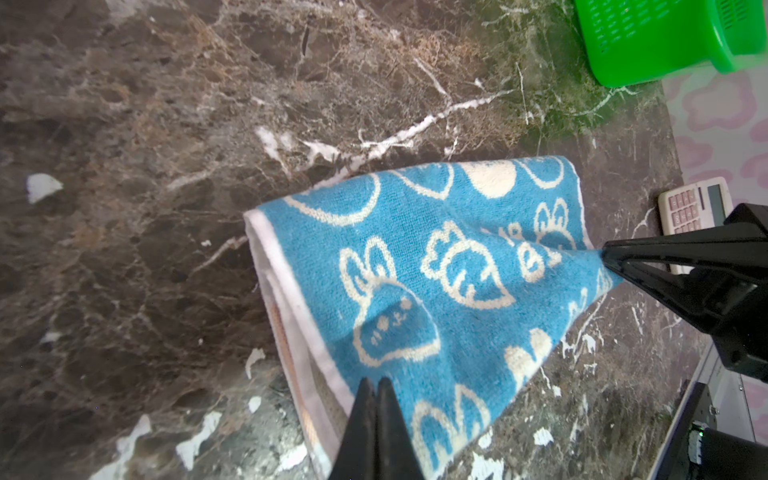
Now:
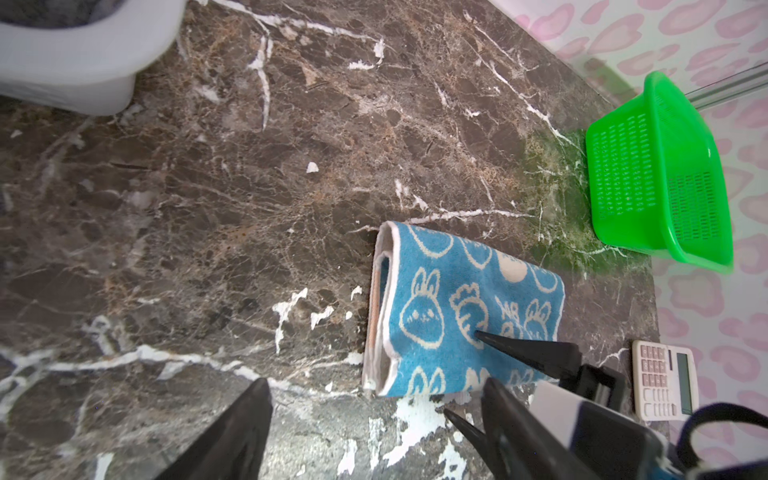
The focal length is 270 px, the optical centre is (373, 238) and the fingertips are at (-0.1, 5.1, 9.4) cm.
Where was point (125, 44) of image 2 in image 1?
out of view
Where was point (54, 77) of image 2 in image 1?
out of view
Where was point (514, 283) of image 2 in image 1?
[503, 196]
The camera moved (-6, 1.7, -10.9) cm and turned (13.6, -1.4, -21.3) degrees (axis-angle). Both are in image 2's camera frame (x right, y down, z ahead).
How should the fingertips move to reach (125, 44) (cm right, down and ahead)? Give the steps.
Match in image 1: out of view, so can't triangulate
Estimated depth ≈ 8.3 cm
Right of the camera ≈ -7.7 cm
Down from the camera ≈ -5.6 cm
Offset = (right, down, depth) - fingertips = (-7.7, -5.6, 8.3) - (-0.1, 5.1, 9.4) = (-7.6, -10.7, -1.1) cm
Between the fingers? no
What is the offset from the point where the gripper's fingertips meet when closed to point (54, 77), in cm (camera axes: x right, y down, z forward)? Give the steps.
Match in image 1: out of view, so can't triangulate
Estimated depth ≈ 7.5 cm
Right of the camera ≈ -8.9 cm
Down from the camera ≈ -4.2 cm
Offset = (right, down, depth) - fingertips = (-8.9, -4.2, 7.5) - (-0.1, 5.1, 9.4) = (-8.8, -9.3, -1.9) cm
Between the fingers? no
